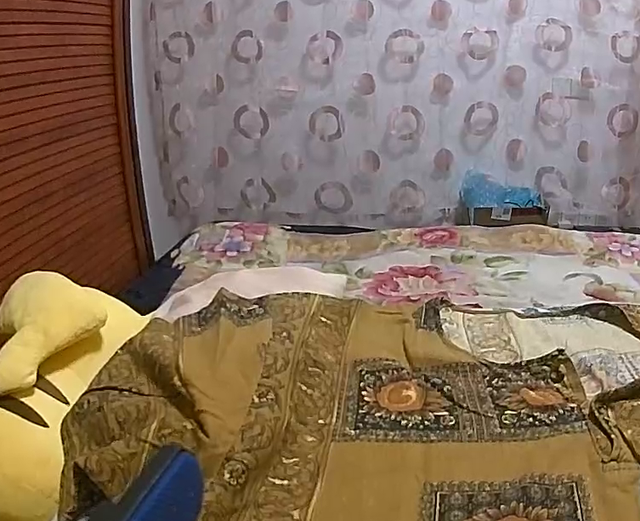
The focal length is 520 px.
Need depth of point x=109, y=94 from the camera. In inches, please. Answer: 46.7 inches.
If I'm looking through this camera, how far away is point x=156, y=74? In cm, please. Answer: 214.0 centimetres.
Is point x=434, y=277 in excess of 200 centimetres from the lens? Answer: No.
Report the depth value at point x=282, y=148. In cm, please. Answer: 219.0 centimetres.
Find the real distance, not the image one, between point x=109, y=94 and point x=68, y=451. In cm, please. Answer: 106.9 centimetres.
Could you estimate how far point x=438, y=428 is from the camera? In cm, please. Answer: 32.8 centimetres.
